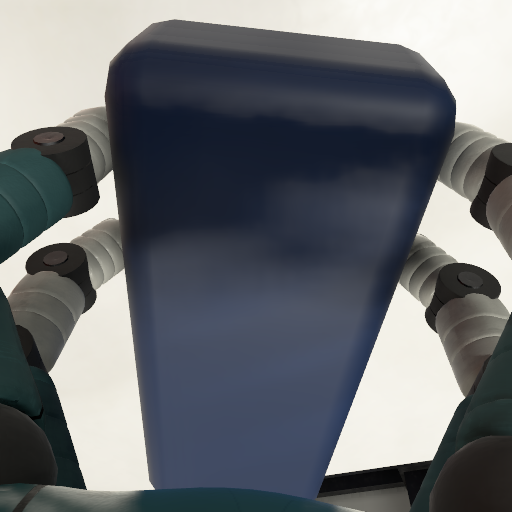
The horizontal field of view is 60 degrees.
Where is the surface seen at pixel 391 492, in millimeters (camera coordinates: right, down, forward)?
(745, 1300, 2448)

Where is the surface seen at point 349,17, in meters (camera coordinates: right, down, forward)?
(0.096, -0.244, 0.456)

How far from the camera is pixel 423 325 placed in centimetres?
71.0

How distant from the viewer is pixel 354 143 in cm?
10.0

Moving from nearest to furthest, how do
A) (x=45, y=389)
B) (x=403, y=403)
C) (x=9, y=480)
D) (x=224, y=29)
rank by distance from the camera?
1. (x=9, y=480)
2. (x=45, y=389)
3. (x=224, y=29)
4. (x=403, y=403)

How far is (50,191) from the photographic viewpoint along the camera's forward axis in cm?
9.3

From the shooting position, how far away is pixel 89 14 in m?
0.468

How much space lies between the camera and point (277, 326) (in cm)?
13.8

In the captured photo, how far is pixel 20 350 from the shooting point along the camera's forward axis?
0.199 ft

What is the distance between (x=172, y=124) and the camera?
10.0 centimetres

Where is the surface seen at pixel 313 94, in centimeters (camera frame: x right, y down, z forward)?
(1.2, -3.5, 9.7)

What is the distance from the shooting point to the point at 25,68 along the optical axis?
0.506m

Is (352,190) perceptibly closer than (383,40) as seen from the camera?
Yes

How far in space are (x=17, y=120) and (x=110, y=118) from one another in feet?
1.723

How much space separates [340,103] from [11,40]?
1.727 feet

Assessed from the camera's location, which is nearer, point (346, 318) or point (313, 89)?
point (313, 89)

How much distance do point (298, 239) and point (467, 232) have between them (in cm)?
55.8

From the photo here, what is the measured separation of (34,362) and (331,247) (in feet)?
0.252

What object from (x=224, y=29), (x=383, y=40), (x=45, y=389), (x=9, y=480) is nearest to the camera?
(x=9, y=480)

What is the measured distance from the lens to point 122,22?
0.471 meters

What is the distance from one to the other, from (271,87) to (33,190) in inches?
2.12

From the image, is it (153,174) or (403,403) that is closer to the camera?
(153,174)

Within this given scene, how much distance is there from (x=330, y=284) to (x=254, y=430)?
79mm
